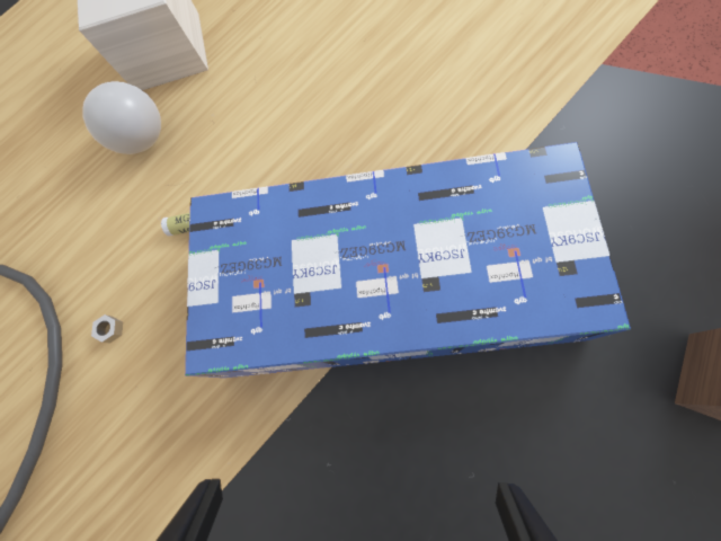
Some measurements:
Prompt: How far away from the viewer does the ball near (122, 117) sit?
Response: 22.3 centimeters

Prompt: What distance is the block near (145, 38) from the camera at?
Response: 23.6 centimeters

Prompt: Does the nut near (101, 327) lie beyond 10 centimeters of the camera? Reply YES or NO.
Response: YES

